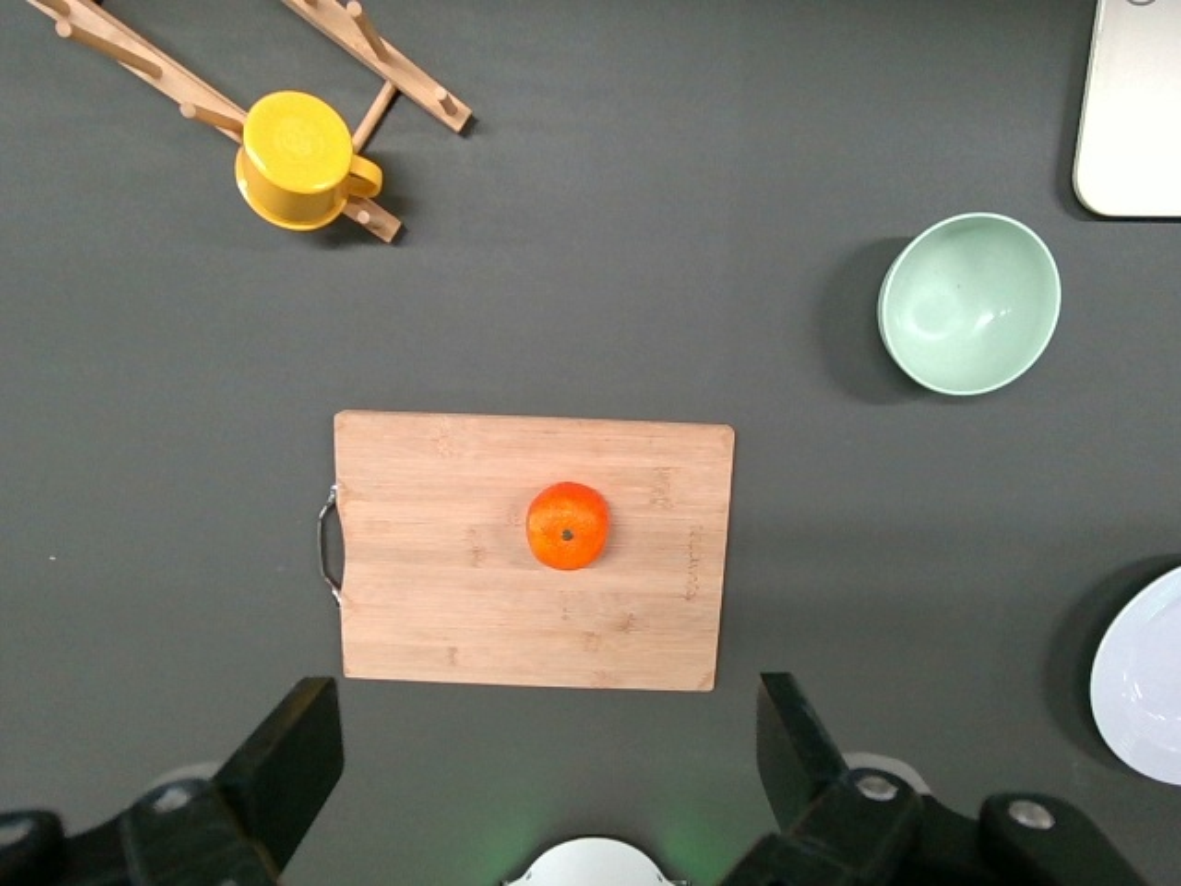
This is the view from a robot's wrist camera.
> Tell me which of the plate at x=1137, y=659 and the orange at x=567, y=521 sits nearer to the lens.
orange
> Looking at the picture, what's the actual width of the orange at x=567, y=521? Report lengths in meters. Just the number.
0.064
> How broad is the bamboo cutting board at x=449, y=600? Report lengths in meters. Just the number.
0.325
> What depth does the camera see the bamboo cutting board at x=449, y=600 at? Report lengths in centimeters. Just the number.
62.1
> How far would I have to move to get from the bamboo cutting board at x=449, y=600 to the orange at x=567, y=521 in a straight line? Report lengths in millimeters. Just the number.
149
